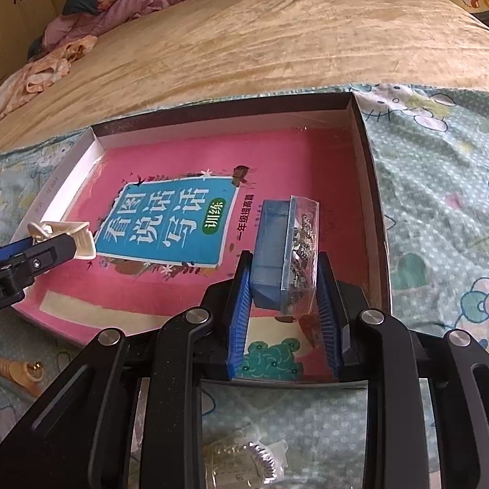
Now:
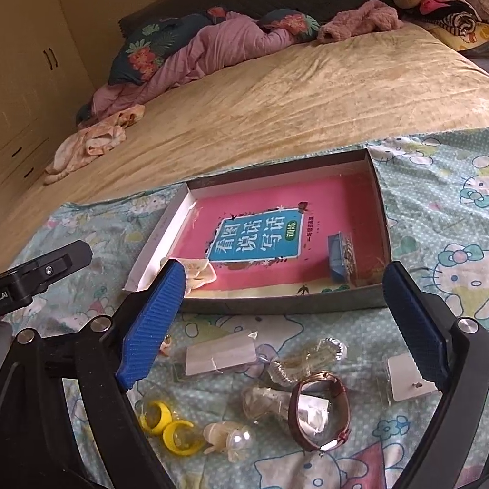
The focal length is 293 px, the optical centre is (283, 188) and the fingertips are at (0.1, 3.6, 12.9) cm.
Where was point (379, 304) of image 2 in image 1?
[353, 384]
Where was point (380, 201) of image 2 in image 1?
[370, 180]
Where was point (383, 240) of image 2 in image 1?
[371, 256]
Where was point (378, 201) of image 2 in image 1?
[365, 180]
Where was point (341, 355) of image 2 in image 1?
[273, 474]
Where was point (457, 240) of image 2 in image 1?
out of view
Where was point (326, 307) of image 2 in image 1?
[256, 381]
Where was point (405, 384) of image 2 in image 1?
out of view
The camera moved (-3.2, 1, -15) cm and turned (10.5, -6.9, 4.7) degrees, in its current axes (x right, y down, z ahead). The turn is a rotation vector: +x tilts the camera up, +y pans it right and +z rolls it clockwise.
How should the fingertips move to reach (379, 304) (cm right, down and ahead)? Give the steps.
Match in image 1: (353, 384)
Lens distortion: too large to triangulate
Estimated depth ≈ 24.3 cm
Right of the camera ≈ 8.8 cm
Down from the camera ≈ 10.6 cm
Offset = (right, down, depth) - fingertips = (8.8, 10.6, 24.3) - (0.1, 3.6, 12.9) = (8.7, 7.0, 11.4) cm
Would closing now pinch that exact spot? no
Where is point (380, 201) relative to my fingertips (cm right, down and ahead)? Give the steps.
Match in image 1: (370, 180)
Lens distortion: small
With the camera's turn undone = (370, 180) rotated by (-10.5, 6.9, -4.7) degrees = (412, 226)
Parallax in x = 412 - 380 = 32 px
Pixels from centre = 412 - 283 = 129 px
Depth = (focal length * move right - pixels from centre * move ahead) / parallax = (293 * (-3.2) - 129 * (-15)) / 32 = (-937.6 - (-1935)) / 32 = 997.4 / 32 = 31.2 cm
Right of the camera ≈ 10.7 cm
Down from the camera ≈ 1.5 cm
Offset = (right, down, depth) - fingertips = (10.7, 1.5, 31.2) - (0.1, 3.6, 12.9) = (10.6, -2.1, 18.3) cm
Would closing now pinch that exact spot? no
